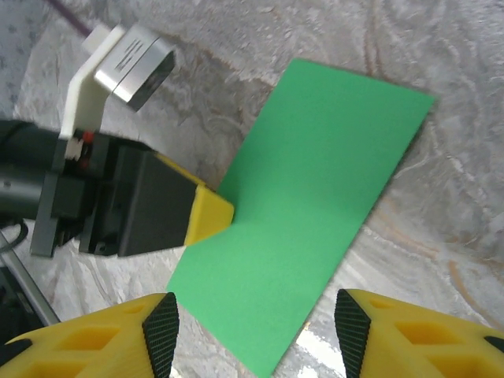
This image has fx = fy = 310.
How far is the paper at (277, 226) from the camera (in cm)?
20.3
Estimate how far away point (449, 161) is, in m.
0.154
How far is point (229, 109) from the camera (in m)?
0.240
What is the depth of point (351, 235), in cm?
17.6
